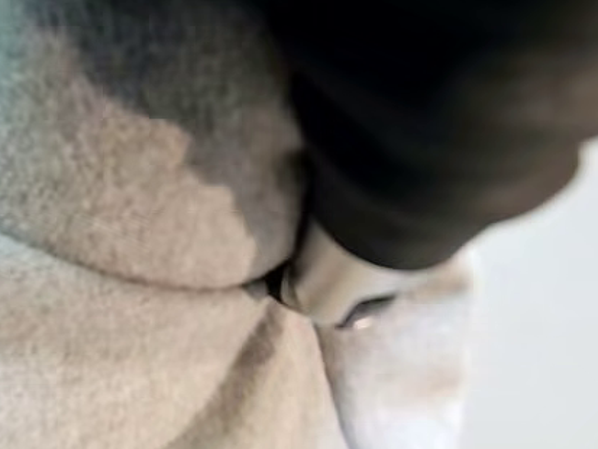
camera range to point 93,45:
6.8 centimetres
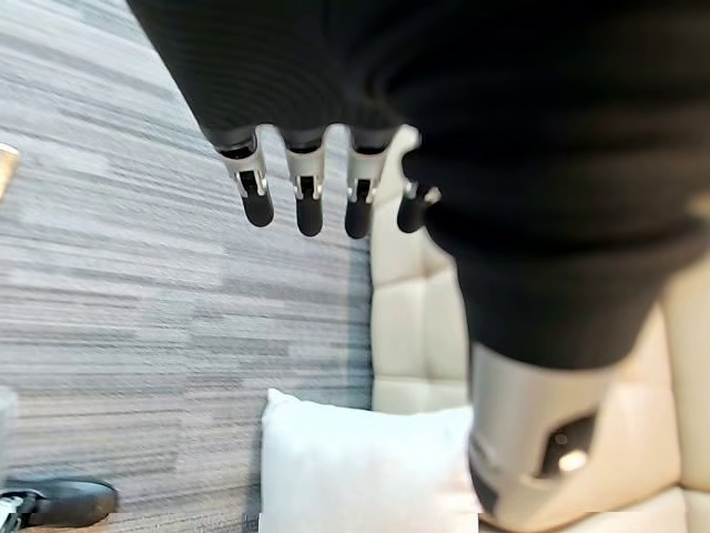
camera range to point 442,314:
62.1 centimetres
